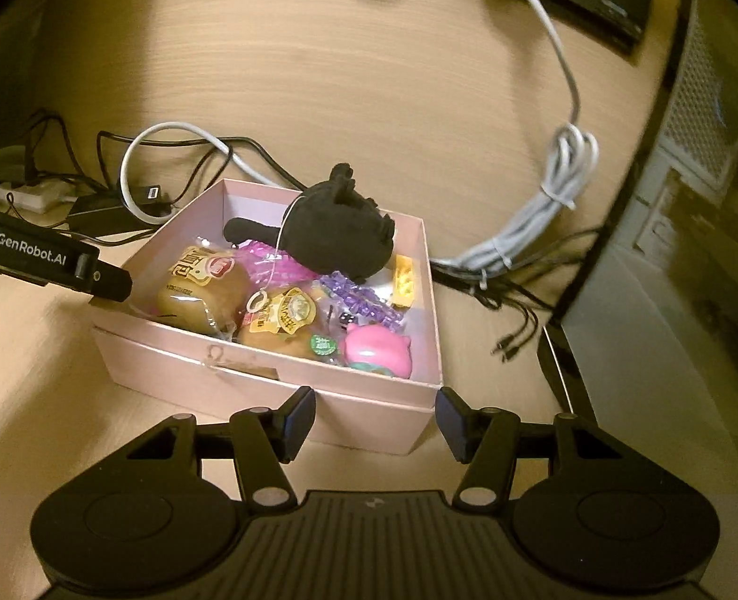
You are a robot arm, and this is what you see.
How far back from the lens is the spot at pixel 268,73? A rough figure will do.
11 inches.
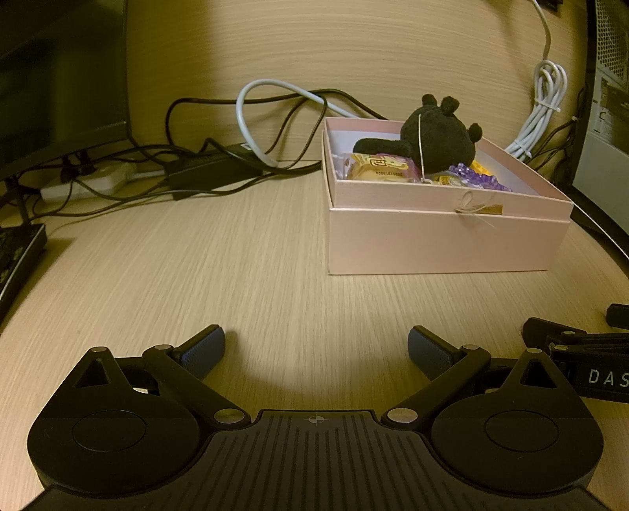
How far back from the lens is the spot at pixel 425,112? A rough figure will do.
9 inches.
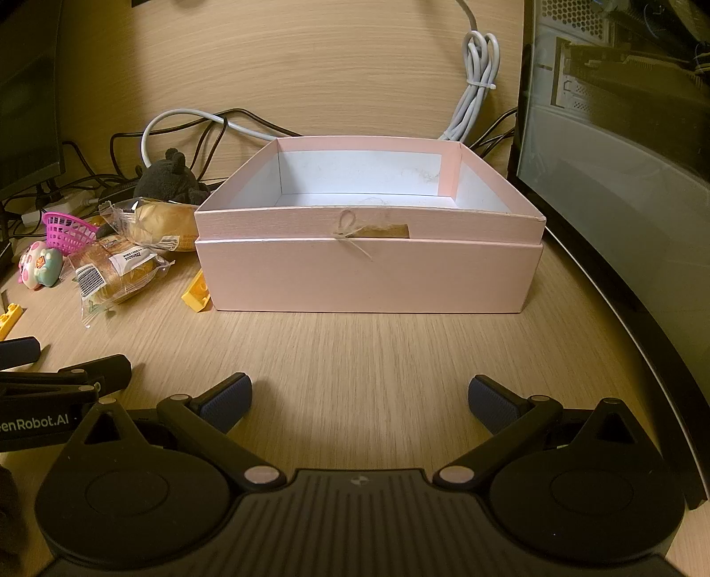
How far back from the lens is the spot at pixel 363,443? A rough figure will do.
5 inches.
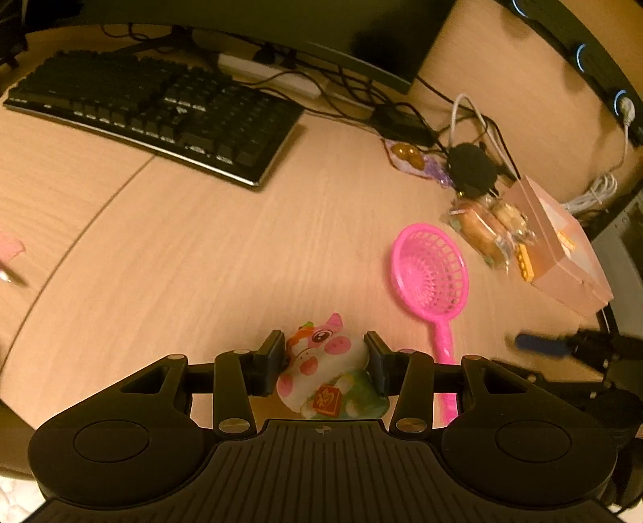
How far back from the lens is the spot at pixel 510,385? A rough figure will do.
3 inches.
